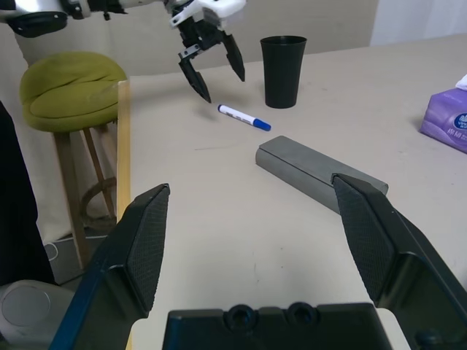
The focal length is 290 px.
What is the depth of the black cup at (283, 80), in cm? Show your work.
Real size ≈ 13.3 cm
Endpoints: (283, 36), (283, 108)
Size in pixels = 108 - 36 = 72 px
Depth = focal length × real size / size in pixels = 290 × 13.3 / 72 = 53.6 cm
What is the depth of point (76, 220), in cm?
113.5
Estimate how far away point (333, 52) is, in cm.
88.9
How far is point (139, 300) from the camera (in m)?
0.088
